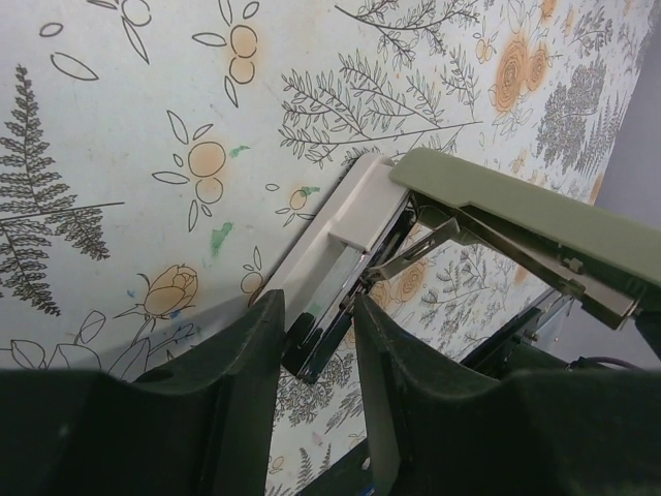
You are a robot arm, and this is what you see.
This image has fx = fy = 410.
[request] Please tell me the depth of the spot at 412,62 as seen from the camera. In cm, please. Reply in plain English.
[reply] Looks like 17.9 cm.
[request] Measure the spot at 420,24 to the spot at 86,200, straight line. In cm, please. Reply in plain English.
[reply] Around 15.2 cm, point to point.
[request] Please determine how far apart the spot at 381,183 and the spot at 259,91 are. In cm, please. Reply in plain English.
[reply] Roughly 5.8 cm in a straight line.
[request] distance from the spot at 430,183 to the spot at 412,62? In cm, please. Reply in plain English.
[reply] roughly 6.7 cm
